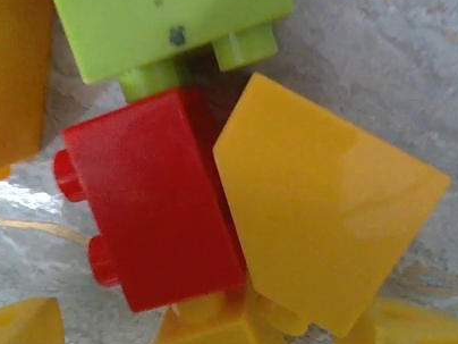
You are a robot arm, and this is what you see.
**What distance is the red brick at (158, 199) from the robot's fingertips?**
4 centimeters

